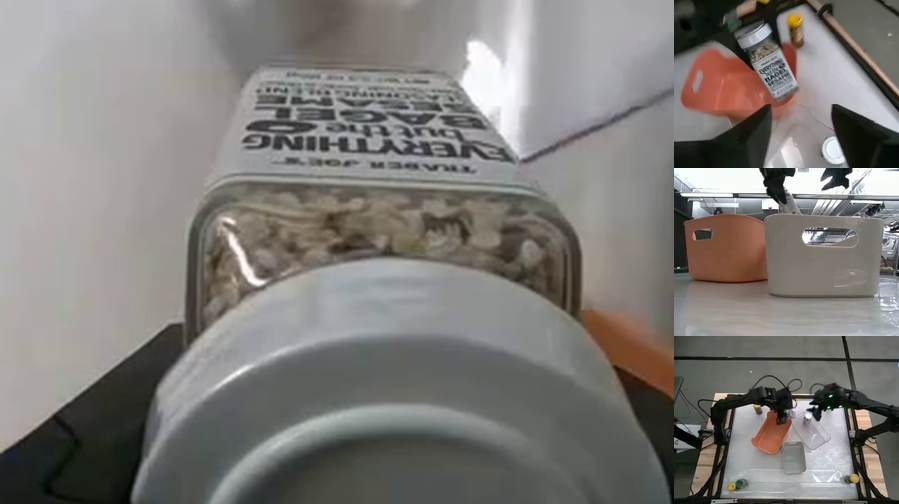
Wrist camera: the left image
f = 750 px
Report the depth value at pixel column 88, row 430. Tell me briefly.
Its depth is about 7.0 centimeters.
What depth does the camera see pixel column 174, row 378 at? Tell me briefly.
Estimated at 6.8 centimeters.
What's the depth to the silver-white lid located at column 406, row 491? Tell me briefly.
The silver-white lid located at column 406, row 491 sits about 6.0 centimeters away.
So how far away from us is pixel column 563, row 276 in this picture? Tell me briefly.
It's roughly 7.6 centimeters from the lens.
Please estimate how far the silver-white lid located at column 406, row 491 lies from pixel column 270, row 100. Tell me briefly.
Best guess: 6.5 centimeters.
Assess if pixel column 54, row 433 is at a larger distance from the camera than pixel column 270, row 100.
No
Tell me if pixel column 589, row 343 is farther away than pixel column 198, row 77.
No
